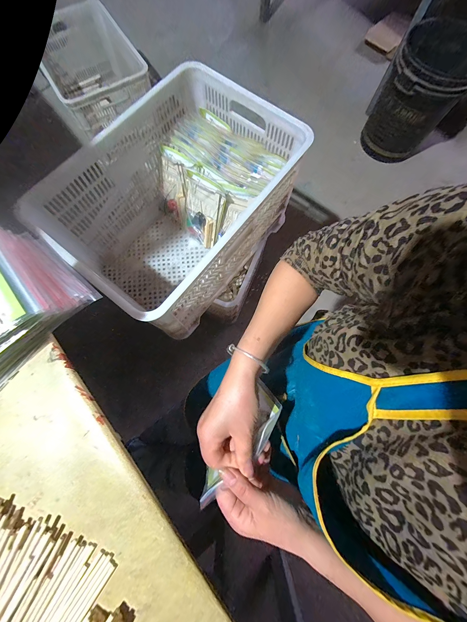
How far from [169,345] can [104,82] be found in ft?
5.477

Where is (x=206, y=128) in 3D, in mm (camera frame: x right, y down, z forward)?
(-81, -542, 702)

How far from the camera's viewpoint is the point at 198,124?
2.319 feet

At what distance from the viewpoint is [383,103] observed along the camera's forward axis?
113.5cm

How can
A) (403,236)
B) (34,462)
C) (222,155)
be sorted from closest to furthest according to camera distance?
(403,236) → (34,462) → (222,155)

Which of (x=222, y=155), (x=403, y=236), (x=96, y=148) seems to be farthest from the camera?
(x=222, y=155)

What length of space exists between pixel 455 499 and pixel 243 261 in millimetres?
694

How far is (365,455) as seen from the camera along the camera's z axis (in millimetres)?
227

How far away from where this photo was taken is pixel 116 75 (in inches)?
55.80

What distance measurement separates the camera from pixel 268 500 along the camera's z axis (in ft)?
0.919

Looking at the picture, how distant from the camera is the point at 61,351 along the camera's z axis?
13.56 inches

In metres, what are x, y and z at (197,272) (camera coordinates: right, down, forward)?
(-0.083, -0.088, 0.550)

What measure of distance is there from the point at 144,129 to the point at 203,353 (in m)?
0.812

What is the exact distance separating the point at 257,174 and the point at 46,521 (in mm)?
798

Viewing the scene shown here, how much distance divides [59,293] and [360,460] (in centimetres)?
42.3

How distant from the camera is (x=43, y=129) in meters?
1.251

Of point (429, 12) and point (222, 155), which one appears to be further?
point (429, 12)

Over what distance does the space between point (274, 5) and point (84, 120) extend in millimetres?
1662

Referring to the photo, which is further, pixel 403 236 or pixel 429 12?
pixel 429 12

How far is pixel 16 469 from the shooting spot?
1.003 feet

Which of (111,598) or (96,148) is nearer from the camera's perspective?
(111,598)

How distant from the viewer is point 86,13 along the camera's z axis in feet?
3.915

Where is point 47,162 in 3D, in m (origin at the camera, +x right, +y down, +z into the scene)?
(-1.039, -0.830, 1.328)
